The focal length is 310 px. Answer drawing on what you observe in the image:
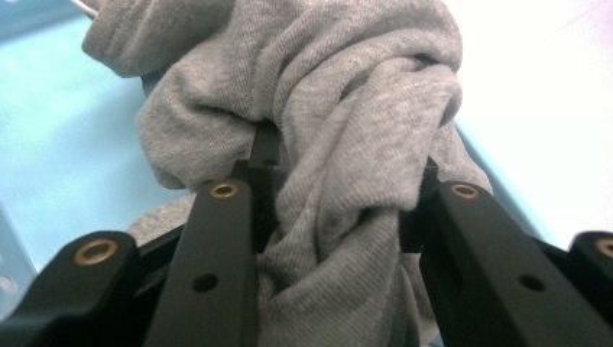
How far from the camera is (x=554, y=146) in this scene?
0.807 feet

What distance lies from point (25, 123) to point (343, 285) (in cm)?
20.8

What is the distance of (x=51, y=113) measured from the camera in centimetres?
18.2

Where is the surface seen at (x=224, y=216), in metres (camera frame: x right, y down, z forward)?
(-0.018, 0.009, 0.069)

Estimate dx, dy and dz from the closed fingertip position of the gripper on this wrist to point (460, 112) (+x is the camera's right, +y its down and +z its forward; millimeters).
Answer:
(112, -42, 129)

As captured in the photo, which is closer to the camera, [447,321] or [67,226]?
[447,321]

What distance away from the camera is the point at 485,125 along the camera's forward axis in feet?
0.78

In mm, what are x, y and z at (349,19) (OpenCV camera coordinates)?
(11, -40, 82)

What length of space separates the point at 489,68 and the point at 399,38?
0.714 ft

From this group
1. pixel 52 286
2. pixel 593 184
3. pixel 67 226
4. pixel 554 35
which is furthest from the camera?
pixel 554 35

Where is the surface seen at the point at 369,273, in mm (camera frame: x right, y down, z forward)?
(13, 21, 67)

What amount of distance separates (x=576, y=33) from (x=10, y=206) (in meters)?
0.44

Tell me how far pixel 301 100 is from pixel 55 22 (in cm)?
20.8

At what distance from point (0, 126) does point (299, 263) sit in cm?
20.2

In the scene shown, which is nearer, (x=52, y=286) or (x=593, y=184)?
(x=52, y=286)

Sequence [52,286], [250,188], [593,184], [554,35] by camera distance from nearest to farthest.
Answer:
[52,286] < [250,188] < [593,184] < [554,35]

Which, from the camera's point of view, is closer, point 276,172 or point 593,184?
point 276,172

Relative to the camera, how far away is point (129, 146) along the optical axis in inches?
7.27

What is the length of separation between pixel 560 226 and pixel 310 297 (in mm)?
246

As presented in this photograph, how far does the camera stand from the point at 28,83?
0.603 feet

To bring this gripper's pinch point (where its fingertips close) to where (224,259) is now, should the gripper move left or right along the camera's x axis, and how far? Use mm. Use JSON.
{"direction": "left", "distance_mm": 20}

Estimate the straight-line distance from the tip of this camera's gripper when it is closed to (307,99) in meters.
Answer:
0.03

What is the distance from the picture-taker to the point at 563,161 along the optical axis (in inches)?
9.61

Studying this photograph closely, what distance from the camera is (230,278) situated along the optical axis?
55 millimetres

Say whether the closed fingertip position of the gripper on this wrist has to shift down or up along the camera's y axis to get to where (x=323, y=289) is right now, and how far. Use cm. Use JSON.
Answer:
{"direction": "down", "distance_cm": 2.9}

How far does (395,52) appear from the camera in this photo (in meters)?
0.08

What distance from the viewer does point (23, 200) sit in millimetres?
166
